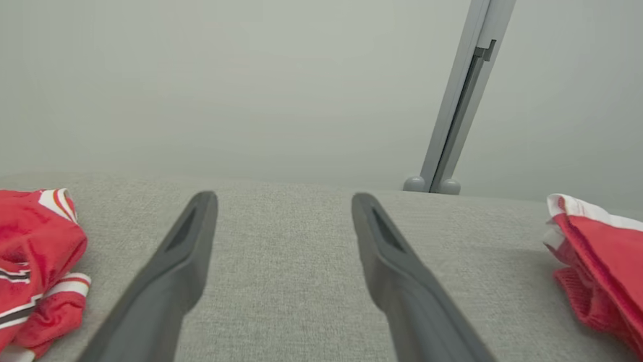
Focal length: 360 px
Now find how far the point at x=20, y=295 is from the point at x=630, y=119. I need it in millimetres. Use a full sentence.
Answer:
A straight line from the point at x=630, y=119 to the point at x=20, y=295 would be 900 mm long.
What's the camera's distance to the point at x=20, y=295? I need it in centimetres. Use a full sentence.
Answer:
Measured from the camera, the point at x=20, y=295 is 17.3 cm away.
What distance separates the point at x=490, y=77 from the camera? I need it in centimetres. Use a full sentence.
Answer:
The range from the camera to the point at x=490, y=77 is 63.2 cm.
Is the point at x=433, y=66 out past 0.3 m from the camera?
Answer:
yes
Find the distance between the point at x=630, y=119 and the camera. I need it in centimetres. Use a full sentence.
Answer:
The point at x=630, y=119 appears at a camera distance of 67.4 cm.
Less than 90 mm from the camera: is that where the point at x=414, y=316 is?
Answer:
yes
